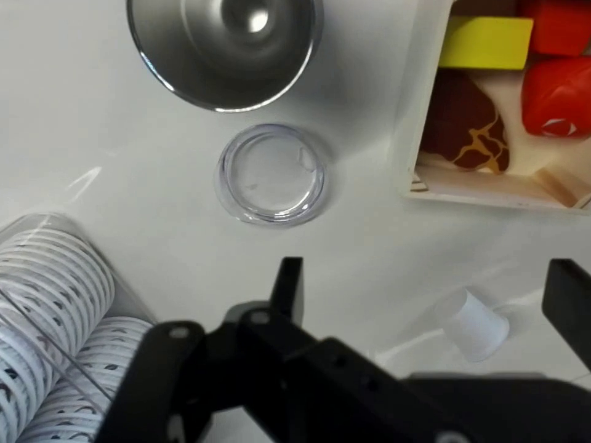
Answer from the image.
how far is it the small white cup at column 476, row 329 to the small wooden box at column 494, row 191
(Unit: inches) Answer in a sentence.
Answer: The distance from the small white cup at column 476, row 329 to the small wooden box at column 494, row 191 is 5.4 inches.
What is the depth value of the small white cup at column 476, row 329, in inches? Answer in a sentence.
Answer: Looking through the camera, the small white cup at column 476, row 329 is about 14.7 inches away.
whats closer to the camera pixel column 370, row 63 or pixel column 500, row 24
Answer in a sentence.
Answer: In this photo, of pixel column 370, row 63 and pixel column 500, row 24, the one closer to the camera is pixel column 500, row 24.
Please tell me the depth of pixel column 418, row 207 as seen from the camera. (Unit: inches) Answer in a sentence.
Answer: Pixel column 418, row 207 sits 13.8 inches from the camera.
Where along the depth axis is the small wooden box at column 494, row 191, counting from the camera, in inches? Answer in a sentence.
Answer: The distance from the camera to the small wooden box at column 494, row 191 is 11.7 inches.
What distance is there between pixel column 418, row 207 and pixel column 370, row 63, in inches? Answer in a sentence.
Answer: The straight-line distance between pixel column 418, row 207 and pixel column 370, row 63 is 4.6 inches.
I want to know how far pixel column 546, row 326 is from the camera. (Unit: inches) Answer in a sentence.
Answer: The depth of pixel column 546, row 326 is 15.8 inches.
